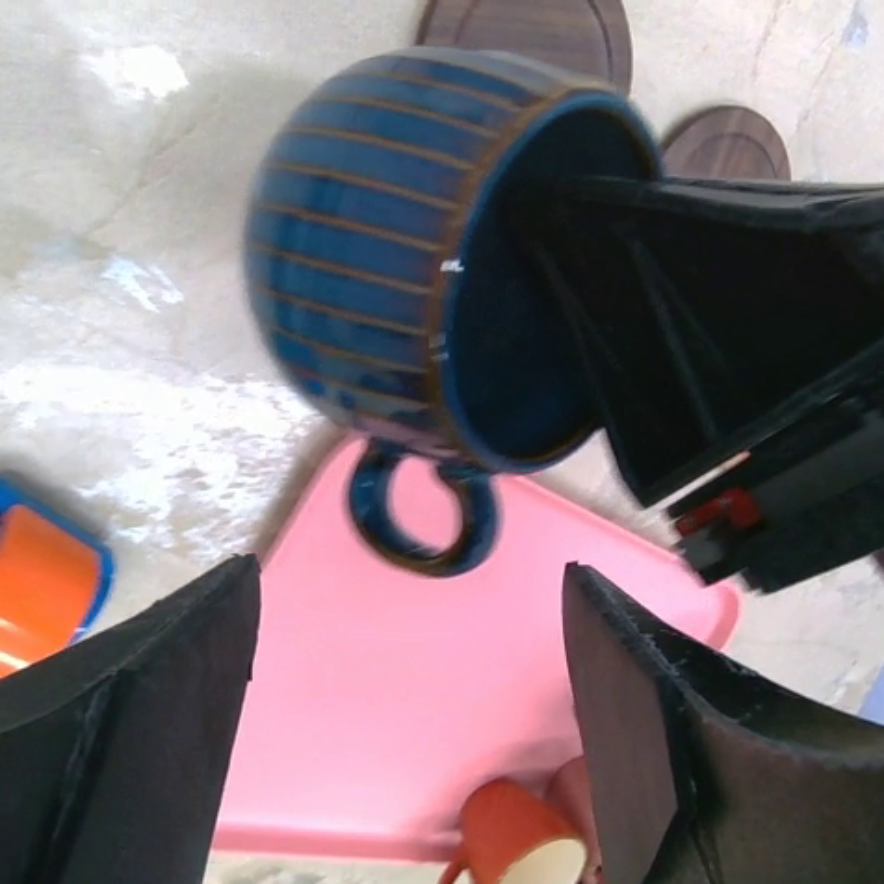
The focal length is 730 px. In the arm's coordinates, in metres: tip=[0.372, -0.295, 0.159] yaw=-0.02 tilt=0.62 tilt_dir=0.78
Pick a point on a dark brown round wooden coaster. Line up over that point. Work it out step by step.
Dark brown round wooden coaster: pixel (576, 36)
Spot straight below the gripper: (380, 536)
Offset right in the picture ~ 0.126 m
Offset up in the picture ~ 0.117 m
Picture right, in the arm's axes = (cos(yaw), sin(yaw)) = (cos(-0.02), sin(-0.02)) = (1.000, -0.020)
Picture up, in the arm's axes = (-sin(yaw), cos(yaw)) = (0.020, 1.000)
Move = offset right * picture right + offset up * picture up = 0.126 * (1.000, -0.020) + 0.117 * (0.020, 1.000) = (0.128, 0.114) m
Target = tip + move = (0.372, -0.295) + (0.128, 0.114) = (0.500, -0.181) m
Distance to move = sqrt(0.128**2 + 0.114**2) = 0.171 m
Lined up before the move (within 0.02 m)? 0.171 >= 0.02, so no
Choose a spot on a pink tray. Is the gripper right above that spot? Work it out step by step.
Pink tray: pixel (403, 688)
Spot straight below the gripper: (380, 536)
Offset right in the picture ~ 0.060 m
Offset up in the picture ~ -0.169 m
Picture right, in the arm's axes = (cos(yaw), sin(yaw)) = (cos(-0.02), sin(-0.02)) = (1.000, -0.020)
Picture up, in the arm's axes = (-sin(yaw), cos(yaw)) = (0.020, 1.000)
Move = offset right * picture right + offset up * picture up = 0.060 * (1.000, -0.020) + (-0.169) * (0.020, 1.000) = (0.057, -0.170) m
Target = tip + move = (0.372, -0.295) + (0.057, -0.170) = (0.429, -0.465) m
Distance to move = sqrt(0.057**2 + (-0.170)**2) = 0.179 m
Lined up (within 0.02 m)? 0.179 >= 0.02, so no
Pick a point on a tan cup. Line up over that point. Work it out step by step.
Tan cup: pixel (569, 793)
Spot straight below the gripper: (380, 536)
Offset right in the picture ~ 0.160 m
Offset up in the picture ~ -0.278 m
Picture right, in the arm's axes = (cos(yaw), sin(yaw)) = (cos(-0.02), sin(-0.02)) = (1.000, -0.020)
Picture up, in the arm's axes = (-sin(yaw), cos(yaw)) = (0.020, 1.000)
Move = offset right * picture right + offset up * picture up = 0.160 * (1.000, -0.020) + (-0.278) * (0.020, 1.000) = (0.154, -0.281) m
Target = tip + move = (0.372, -0.295) + (0.154, -0.281) = (0.526, -0.576) m
Distance to move = sqrt(0.154**2 + (-0.281)**2) = 0.320 m
Lined up before the move (within 0.02 m)? 0.320 >= 0.02, so no
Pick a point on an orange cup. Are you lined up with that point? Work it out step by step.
Orange cup: pixel (519, 845)
Spot straight below the gripper: (380, 536)
Offset right in the picture ~ 0.104 m
Offset up in the picture ~ -0.256 m
Picture right, in the arm's axes = (cos(yaw), sin(yaw)) = (cos(-0.02), sin(-0.02)) = (1.000, -0.020)
Picture up, in the arm's axes = (-sin(yaw), cos(yaw)) = (0.020, 1.000)
Move = offset right * picture right + offset up * picture up = 0.104 * (1.000, -0.020) + (-0.256) * (0.020, 1.000) = (0.099, -0.258) m
Target = tip + move = (0.372, -0.295) + (0.099, -0.258) = (0.471, -0.553) m
Distance to move = sqrt(0.099**2 + (-0.258)**2) = 0.276 m
Lined up (within 0.02 m)? 0.276 >= 0.02, so no
